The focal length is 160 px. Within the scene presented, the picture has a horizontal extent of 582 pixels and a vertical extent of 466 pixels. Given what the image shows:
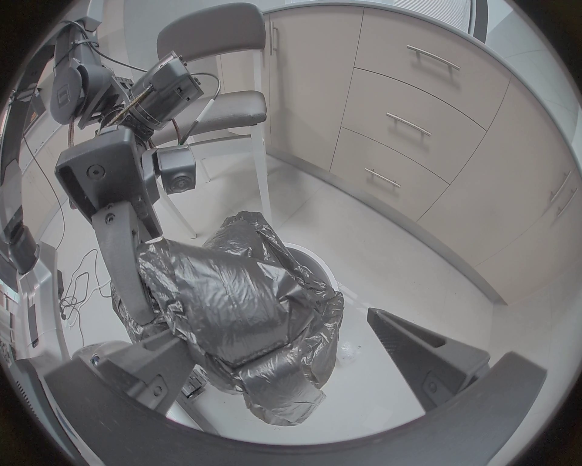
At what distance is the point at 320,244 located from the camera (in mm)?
609

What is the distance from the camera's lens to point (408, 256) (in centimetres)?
59.5

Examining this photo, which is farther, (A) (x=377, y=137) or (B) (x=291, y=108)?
(B) (x=291, y=108)

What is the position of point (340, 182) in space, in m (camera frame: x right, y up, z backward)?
(0.248, 0.262, -0.761)

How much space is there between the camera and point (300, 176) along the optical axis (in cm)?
83.9

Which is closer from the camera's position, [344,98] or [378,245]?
[344,98]

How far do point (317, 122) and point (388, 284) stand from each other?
699 millimetres

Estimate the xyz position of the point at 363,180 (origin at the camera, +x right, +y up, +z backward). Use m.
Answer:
(0.302, 0.224, -0.608)

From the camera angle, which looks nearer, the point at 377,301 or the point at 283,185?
the point at 377,301

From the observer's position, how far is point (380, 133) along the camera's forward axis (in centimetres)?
43.2

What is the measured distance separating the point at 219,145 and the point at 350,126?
1.509 feet

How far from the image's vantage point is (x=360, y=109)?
413 mm

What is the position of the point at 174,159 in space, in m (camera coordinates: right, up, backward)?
(-0.091, 0.058, -0.096)

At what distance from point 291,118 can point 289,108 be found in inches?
1.93

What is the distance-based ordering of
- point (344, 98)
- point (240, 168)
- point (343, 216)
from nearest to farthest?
point (344, 98) < point (343, 216) < point (240, 168)

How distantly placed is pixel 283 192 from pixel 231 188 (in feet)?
0.892

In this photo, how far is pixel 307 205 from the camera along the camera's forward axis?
72.0 cm

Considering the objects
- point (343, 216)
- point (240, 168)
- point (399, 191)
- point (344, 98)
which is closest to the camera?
point (344, 98)

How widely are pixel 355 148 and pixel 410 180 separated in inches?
9.33

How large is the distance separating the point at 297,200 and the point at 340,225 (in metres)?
0.234

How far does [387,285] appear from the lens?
1.714 feet

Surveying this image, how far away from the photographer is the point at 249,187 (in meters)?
0.767

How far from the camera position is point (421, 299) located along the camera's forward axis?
19.31 inches
